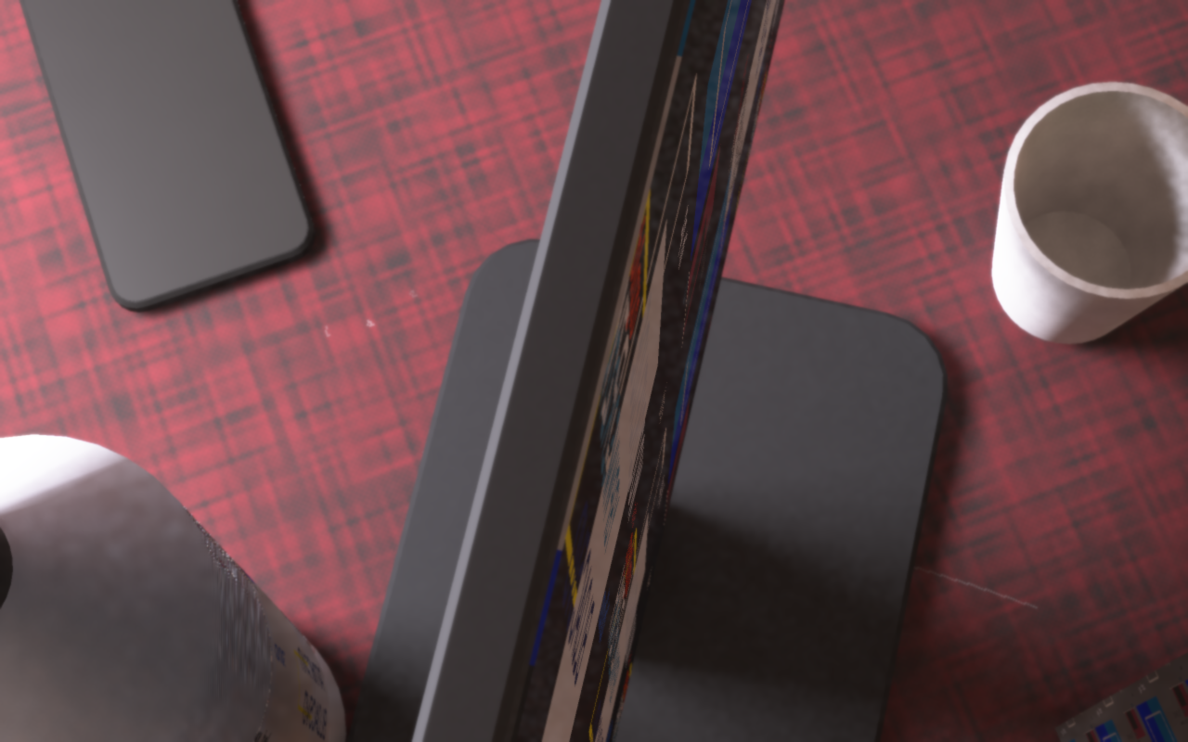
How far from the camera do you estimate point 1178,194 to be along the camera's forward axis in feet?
2.27

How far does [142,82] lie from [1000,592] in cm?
35.1

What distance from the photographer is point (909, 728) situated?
69.8cm

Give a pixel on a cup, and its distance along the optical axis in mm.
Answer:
(1093,211), 739 mm

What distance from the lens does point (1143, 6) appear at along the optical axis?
0.77 metres

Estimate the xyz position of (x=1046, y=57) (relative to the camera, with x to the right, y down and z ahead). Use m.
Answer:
(0.164, -0.114, 0.764)

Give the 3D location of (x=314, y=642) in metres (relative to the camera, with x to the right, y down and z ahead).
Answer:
(-0.094, 0.091, 0.708)

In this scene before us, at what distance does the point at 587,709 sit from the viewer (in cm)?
33.3

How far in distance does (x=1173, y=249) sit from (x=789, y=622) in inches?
6.98

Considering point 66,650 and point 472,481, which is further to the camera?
point 472,481

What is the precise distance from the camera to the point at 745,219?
0.75 meters

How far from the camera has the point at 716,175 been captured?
377 millimetres

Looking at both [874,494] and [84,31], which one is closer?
[874,494]

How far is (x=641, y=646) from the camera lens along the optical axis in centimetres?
69.6

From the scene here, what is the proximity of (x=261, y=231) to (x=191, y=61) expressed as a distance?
0.07m

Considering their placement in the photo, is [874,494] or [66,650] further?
[874,494]

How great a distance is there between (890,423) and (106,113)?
29.8 centimetres

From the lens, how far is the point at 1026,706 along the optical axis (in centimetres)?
69.9
